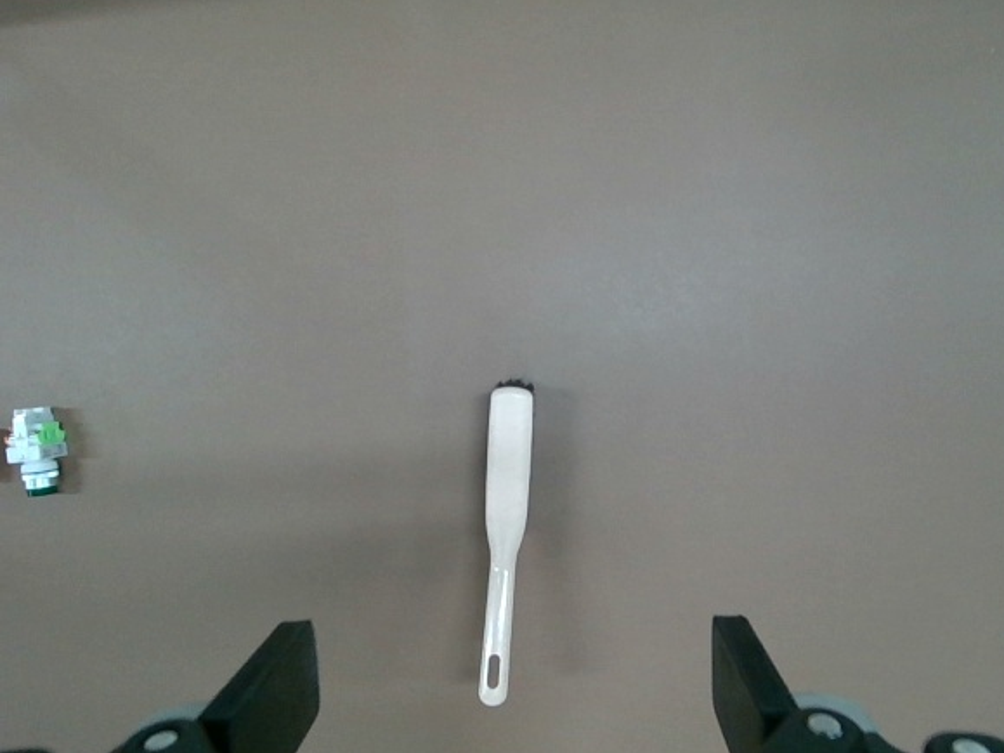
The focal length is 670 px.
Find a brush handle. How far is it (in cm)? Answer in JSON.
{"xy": [503, 576], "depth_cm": 59.5}
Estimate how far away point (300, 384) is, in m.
0.647
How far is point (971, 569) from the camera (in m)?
0.654
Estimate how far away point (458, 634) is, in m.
0.656
